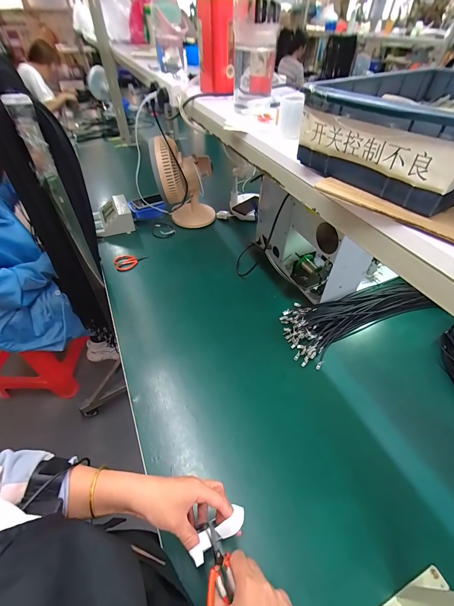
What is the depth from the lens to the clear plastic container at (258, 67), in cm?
49.9
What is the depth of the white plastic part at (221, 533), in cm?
34.5
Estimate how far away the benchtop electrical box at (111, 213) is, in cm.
110.7
